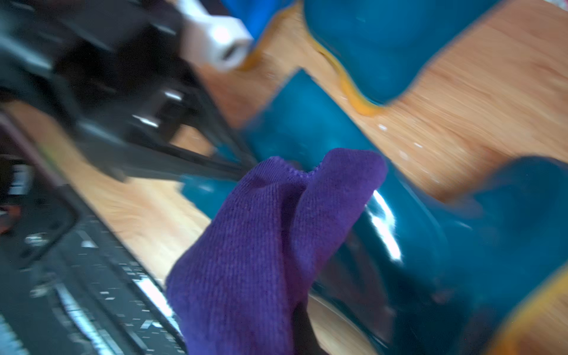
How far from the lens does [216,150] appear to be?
13.8cm

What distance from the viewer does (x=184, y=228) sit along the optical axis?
234 millimetres

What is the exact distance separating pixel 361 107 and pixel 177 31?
234mm

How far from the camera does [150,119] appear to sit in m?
0.098

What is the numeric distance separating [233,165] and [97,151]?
0.068m

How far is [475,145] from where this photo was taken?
0.879 feet

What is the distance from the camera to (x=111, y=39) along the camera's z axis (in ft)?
0.258

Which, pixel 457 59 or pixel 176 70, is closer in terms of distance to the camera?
pixel 176 70

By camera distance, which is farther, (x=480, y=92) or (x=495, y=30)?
(x=495, y=30)

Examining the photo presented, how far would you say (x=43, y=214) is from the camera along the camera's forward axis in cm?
22.8

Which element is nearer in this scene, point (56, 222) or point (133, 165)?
point (133, 165)

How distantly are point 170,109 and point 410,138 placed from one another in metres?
0.288

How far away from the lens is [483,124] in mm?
277

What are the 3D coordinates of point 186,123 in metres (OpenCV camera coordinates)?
(-0.060, -0.031, 0.128)

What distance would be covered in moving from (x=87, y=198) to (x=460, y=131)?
1.616 ft

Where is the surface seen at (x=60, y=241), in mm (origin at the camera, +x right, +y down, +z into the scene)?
(-249, 70, 226)

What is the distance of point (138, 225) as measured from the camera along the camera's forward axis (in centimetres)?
23.4

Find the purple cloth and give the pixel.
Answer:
(261,239)
